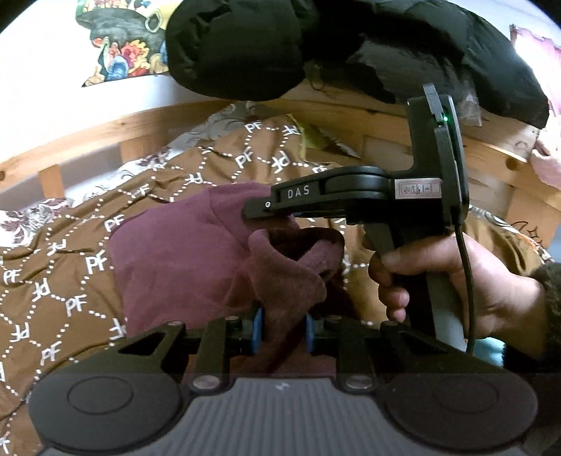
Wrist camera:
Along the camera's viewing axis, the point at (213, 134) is 0.478 meters out.
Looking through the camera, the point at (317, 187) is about 0.147 meters away.
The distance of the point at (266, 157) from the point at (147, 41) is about 0.444 meters.
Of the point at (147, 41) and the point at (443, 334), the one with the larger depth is the point at (147, 41).
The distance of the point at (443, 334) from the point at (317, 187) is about 0.133 meters.
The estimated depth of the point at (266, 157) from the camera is 0.409 meters.
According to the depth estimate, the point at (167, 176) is 0.388 meters from the camera.
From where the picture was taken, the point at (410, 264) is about 0.155 meters away.
